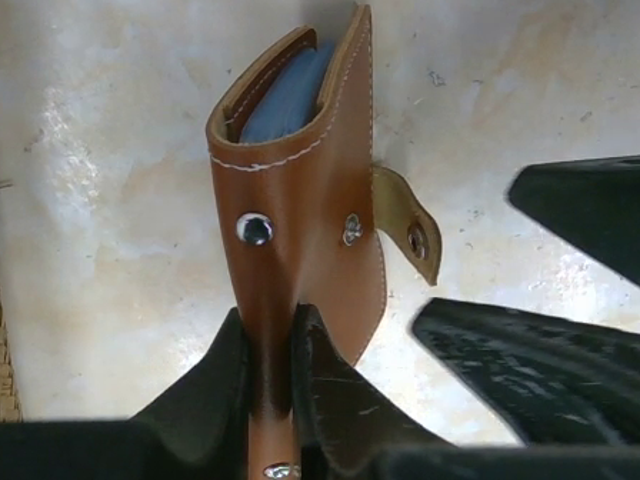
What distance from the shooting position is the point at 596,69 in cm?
17.6

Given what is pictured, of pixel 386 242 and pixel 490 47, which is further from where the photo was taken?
pixel 386 242

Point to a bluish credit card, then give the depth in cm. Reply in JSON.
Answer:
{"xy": [287, 90], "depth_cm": 12.7}

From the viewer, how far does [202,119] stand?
17.1cm

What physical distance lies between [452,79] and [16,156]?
125 millimetres

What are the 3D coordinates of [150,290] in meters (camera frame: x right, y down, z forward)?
(-0.057, 0.017, 0.202)

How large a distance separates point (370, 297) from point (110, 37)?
0.104m

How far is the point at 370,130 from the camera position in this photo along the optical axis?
0.167 metres

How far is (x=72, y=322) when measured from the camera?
206 mm

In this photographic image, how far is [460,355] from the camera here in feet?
0.418

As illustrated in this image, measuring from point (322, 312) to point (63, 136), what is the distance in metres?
0.089

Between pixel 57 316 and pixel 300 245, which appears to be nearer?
pixel 300 245

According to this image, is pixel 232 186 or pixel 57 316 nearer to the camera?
pixel 232 186

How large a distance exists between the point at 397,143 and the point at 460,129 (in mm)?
18

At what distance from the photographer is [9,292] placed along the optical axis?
0.645 feet

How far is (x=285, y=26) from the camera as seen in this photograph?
0.524ft

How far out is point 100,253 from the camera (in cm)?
19.3

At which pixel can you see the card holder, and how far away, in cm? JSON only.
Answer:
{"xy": [302, 206], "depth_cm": 11.2}

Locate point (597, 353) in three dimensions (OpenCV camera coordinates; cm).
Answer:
(4.6, 1.9, 10.6)
